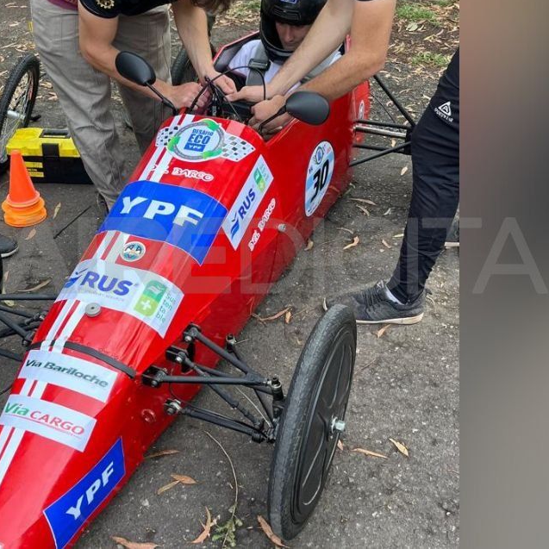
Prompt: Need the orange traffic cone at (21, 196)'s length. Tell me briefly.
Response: About 0.29 m, I think.

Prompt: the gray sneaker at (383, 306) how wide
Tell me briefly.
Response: That'd be about 0.13 m.

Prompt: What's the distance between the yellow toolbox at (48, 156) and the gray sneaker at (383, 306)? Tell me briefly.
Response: About 1.51 m, straight-line.

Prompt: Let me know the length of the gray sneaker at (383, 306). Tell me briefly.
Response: Estimated 0.29 m.

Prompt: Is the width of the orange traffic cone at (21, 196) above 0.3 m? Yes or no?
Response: no

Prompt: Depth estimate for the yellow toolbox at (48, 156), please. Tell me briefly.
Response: I'd estimate 3.50 m.

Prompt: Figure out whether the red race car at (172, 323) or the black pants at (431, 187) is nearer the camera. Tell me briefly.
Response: The red race car is closer to the camera.

